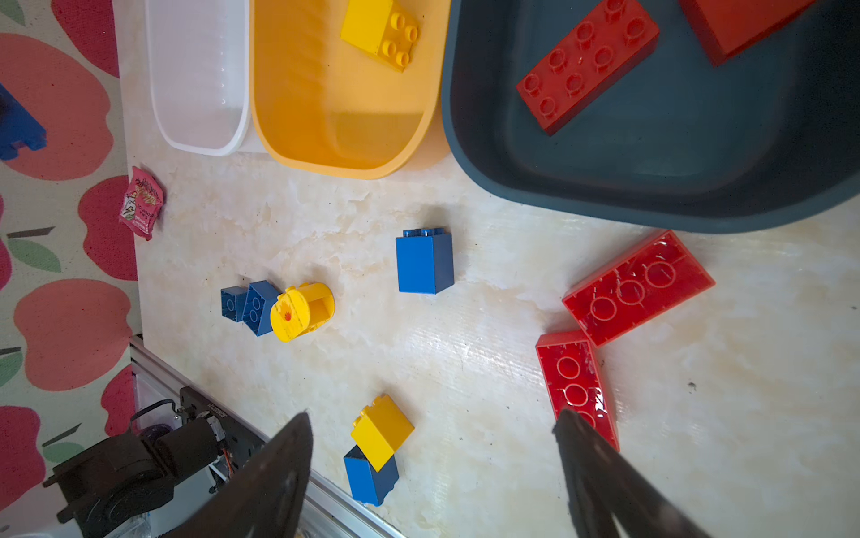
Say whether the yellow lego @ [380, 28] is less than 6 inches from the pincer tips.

no

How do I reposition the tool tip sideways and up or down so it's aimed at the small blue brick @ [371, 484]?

2 inches left and 8 inches down in the gripper's frame.

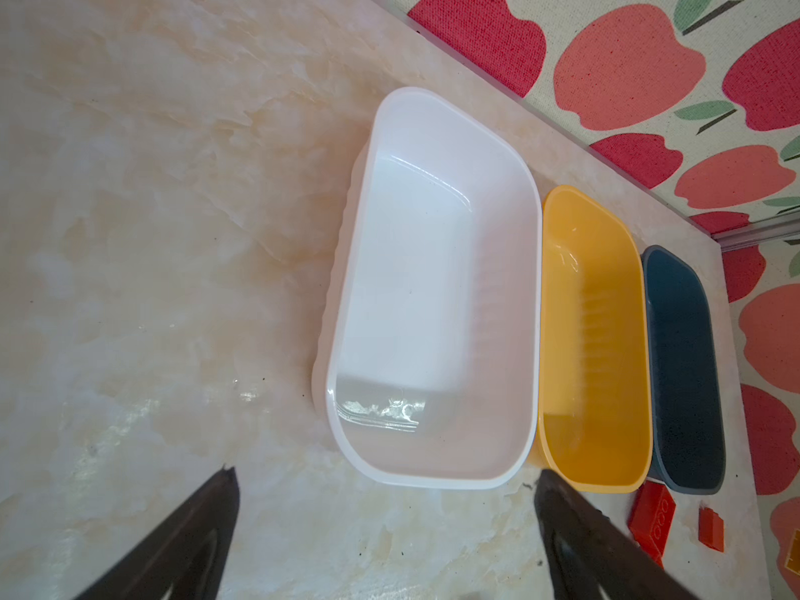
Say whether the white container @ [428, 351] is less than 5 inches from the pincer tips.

no

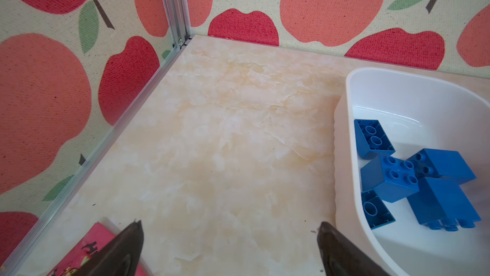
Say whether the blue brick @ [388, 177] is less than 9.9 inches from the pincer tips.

yes

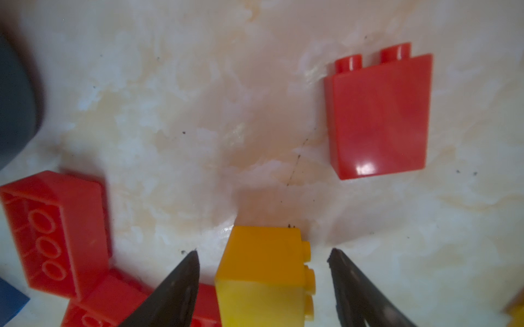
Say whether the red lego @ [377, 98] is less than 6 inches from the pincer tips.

yes

